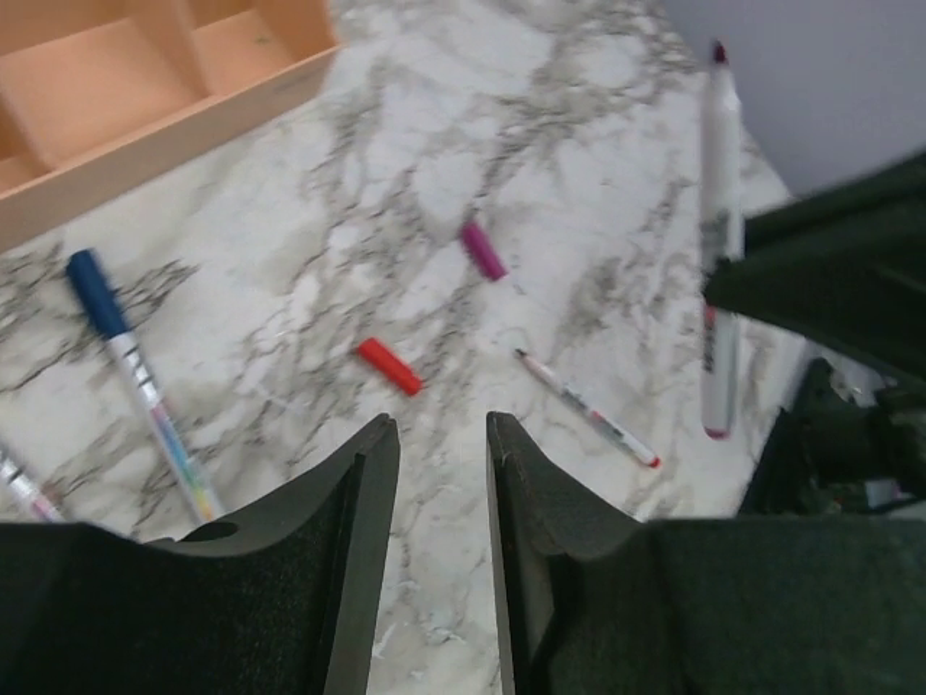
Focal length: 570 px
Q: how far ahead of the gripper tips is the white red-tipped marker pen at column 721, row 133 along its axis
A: 1.4 in
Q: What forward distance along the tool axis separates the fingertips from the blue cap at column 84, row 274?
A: 4.2 in
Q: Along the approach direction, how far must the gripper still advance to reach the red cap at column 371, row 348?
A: 4.7 in
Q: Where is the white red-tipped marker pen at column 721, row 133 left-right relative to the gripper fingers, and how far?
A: 2.5 in to the right
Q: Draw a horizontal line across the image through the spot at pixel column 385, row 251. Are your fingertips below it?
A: yes
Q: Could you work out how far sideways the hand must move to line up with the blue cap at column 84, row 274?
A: 6.3 in to the left
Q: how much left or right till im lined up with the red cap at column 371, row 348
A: 1.8 in to the left
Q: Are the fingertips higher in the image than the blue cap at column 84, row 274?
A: no
